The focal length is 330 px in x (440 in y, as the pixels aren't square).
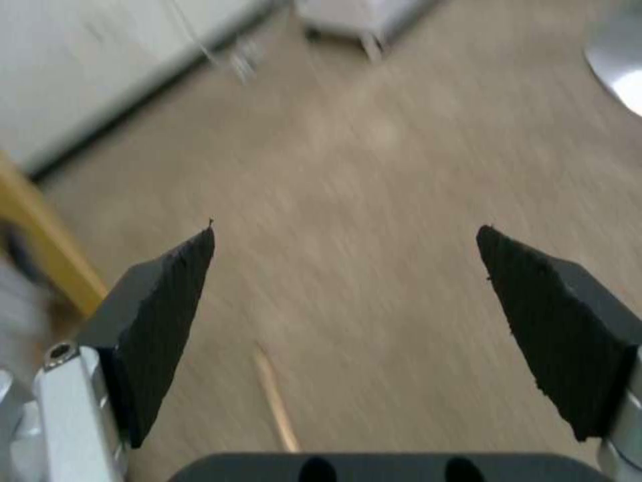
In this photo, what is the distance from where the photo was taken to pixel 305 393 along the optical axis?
36.6cm

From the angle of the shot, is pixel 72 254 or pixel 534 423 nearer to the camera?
pixel 534 423

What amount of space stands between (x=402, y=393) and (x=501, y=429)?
9.4 cm

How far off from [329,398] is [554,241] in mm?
314

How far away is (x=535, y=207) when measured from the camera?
1.436 ft

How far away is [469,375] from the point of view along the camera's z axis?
33.9 cm

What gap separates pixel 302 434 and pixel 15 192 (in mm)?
363

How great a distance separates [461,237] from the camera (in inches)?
17.17

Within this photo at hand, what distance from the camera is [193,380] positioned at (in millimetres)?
407

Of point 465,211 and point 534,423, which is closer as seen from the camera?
point 534,423

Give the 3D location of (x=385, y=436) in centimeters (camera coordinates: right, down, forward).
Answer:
(6.4, 14.9, 32.5)

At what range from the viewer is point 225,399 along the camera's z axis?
0.38m

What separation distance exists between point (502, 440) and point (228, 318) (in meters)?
0.34

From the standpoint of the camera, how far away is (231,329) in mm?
436

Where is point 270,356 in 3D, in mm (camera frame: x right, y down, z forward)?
(-64, 108, 401)

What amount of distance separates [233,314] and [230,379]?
7.4cm

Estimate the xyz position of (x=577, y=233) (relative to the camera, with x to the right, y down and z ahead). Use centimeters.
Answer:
(31.9, -0.6, 40.2)

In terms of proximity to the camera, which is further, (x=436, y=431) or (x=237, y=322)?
(x=237, y=322)

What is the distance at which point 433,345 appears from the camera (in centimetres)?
36.5

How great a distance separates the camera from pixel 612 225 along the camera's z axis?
1.304 ft

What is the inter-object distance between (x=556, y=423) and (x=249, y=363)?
0.33m
